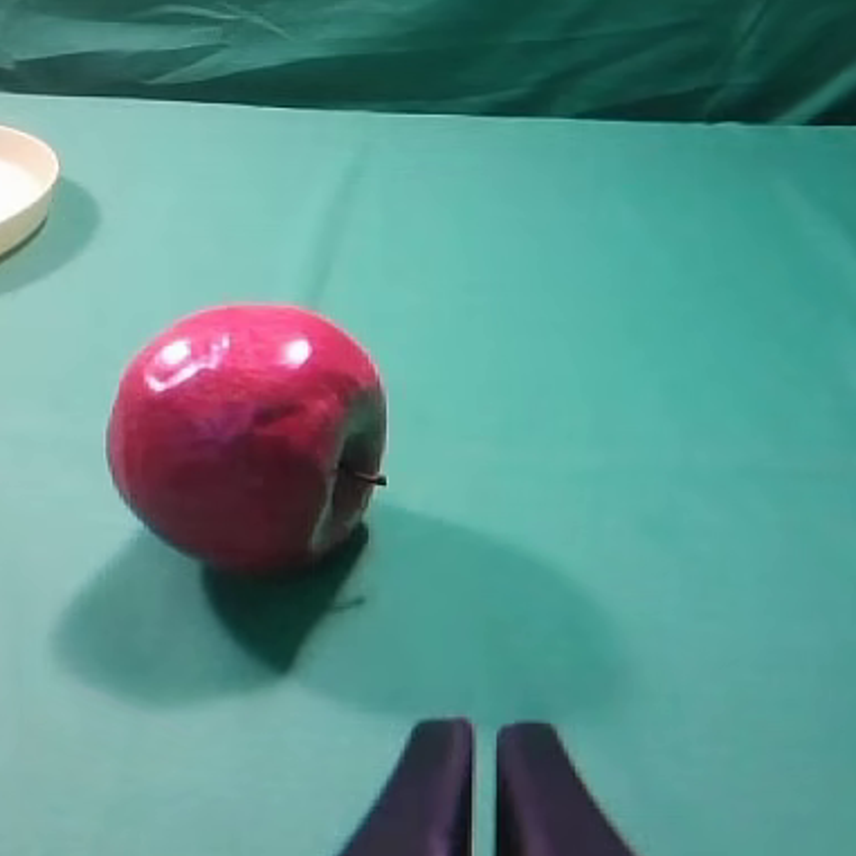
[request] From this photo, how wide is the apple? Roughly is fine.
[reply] I'd put it at 0.08 m.
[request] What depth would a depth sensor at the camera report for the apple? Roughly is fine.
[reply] Around 0.30 m.
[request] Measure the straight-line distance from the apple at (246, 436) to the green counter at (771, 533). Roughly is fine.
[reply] Roughly 0.17 m.
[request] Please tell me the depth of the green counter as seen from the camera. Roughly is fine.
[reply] It's 0.36 m away.
